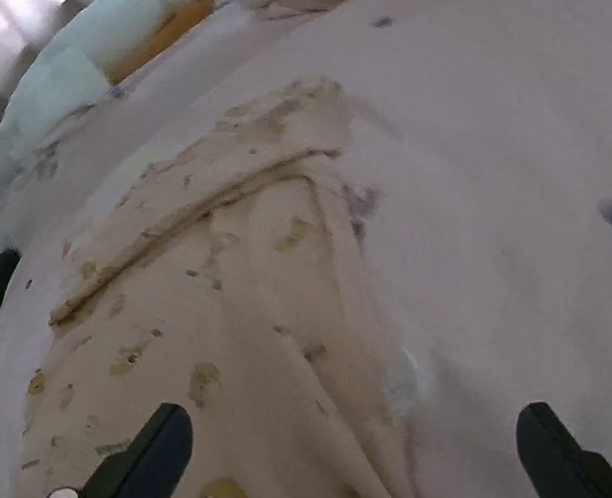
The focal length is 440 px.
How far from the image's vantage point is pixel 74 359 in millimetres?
298

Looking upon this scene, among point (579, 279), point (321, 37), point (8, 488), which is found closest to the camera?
point (579, 279)

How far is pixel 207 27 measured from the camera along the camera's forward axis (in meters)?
0.60

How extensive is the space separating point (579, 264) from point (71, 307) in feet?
1.24

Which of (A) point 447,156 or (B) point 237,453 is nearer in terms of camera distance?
(B) point 237,453

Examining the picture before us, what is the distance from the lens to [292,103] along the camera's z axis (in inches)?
13.60

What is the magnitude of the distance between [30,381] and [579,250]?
1.391 feet

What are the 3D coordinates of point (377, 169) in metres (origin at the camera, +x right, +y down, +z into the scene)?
(0.037, -0.043, 0.226)

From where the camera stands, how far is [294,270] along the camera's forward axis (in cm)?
20.5

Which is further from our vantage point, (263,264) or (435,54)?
(435,54)

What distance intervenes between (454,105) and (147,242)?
239 mm

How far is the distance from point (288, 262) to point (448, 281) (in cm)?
8.3

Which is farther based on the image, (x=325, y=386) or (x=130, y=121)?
(x=130, y=121)

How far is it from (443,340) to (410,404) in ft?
0.08

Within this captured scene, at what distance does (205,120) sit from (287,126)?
0.566 ft

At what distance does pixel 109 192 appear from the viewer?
0.51 meters

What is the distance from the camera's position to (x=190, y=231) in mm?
302

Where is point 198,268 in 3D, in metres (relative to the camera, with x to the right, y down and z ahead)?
(-0.066, 0.011, 0.261)

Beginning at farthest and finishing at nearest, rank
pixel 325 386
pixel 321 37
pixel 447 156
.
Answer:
1. pixel 321 37
2. pixel 447 156
3. pixel 325 386

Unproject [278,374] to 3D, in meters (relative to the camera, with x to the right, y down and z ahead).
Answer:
(-0.011, 0.048, 0.165)

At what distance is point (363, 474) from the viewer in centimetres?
11.8

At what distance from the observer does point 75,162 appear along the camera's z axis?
0.69 m

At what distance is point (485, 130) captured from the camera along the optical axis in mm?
200
